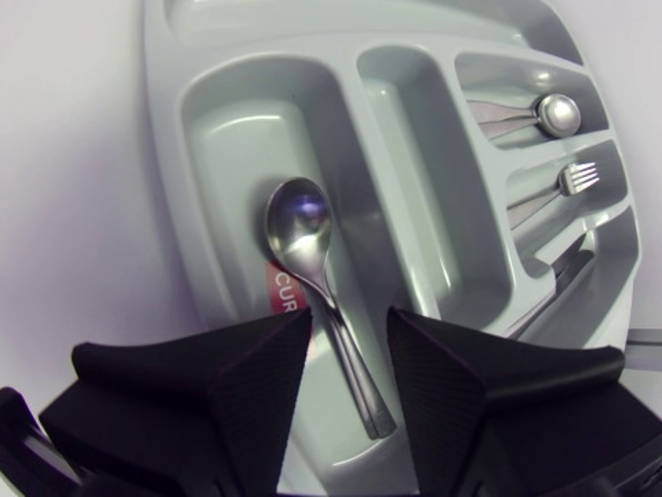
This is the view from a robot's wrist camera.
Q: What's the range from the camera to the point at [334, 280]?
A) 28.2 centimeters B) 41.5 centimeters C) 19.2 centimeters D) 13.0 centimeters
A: D) 13.0 centimeters
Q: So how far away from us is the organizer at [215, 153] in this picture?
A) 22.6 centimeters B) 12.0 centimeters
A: B) 12.0 centimeters
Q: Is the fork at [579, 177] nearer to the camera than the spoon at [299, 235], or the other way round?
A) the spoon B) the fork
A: A) the spoon
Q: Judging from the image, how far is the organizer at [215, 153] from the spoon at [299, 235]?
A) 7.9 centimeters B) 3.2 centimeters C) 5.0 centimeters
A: C) 5.0 centimeters
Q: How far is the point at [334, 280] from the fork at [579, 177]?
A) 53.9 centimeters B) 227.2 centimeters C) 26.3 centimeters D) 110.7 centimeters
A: C) 26.3 centimeters
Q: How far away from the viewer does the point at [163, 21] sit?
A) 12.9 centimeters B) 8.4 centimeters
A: B) 8.4 centimeters
